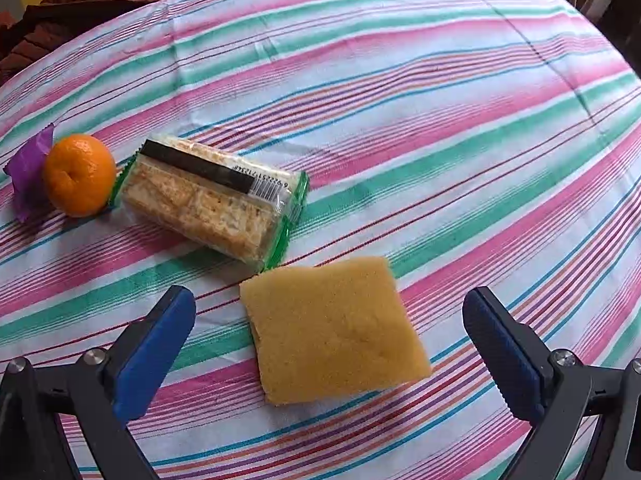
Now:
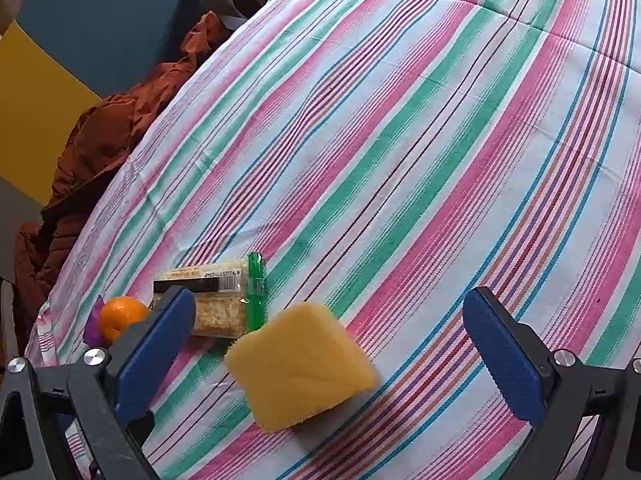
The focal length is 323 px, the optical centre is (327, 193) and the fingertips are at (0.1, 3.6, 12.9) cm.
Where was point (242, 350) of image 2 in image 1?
[283, 284]
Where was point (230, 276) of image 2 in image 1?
[272, 184]
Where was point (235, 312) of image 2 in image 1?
[262, 228]
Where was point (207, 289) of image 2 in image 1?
[230, 183]
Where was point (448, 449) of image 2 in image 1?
[435, 458]
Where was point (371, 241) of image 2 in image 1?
[436, 227]
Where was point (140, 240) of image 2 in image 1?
[139, 85]
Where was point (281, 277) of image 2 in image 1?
[322, 214]
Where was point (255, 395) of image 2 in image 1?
[275, 346]
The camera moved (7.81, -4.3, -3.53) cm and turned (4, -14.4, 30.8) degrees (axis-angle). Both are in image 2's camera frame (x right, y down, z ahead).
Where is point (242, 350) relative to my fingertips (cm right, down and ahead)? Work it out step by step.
Match in image 1: (283, 284)
Lens distortion: noticeable, but triangulation still works here
Corrected for the turn = (283, 284) rotated by (-4, 14.4, -30.8) degrees = (422, 298)
Parallax in x = 422 - 242 = 180 px
Pixels from centre = 422 - 327 = 95 px
Depth = (focal length * move right - pixels from centre * move ahead) / parallax = (323 * 7.81 - 95 * (-3.53)) / 180 = (2522.63 - (-335.35)) / 180 = 2857.98 / 180 = 15.9 cm
Right of the camera: about -4.7 cm
Down from the camera: about 8.7 cm
Offset = (right, down, depth) - fingertips = (-4.7, 8.7, 15.9) - (0.1, 3.6, 12.9) = (-4.8, 5.1, 3.0) cm
Is that point where the fingertips would close? no
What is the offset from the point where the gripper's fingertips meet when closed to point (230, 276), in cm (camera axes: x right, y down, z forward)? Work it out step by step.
Match in image 1: (272, 184)
Lens distortion: small
Corrected for the turn = (272, 184) rotated by (-4, 14.4, -30.8) degrees = (359, 213)
Parallax in x = 359 - 230 = 129 px
Pixels from centre = 359 - 327 = 32 px
Depth = (focal length * move right - pixels from centre * move ahead) / parallax = (323 * 7.81 - 32 * (-3.53)) / 129 = (2522.63 - (-112.96)) / 129 = 2635.59 / 129 = 20.4 cm
Right of the camera: about -6.5 cm
Down from the camera: about 5.6 cm
Offset = (right, down, depth) - fingertips = (-6.5, 5.6, 20.4) - (0.1, 3.6, 12.9) = (-6.6, 2.0, 7.5) cm
Is that point where the fingertips would close? no
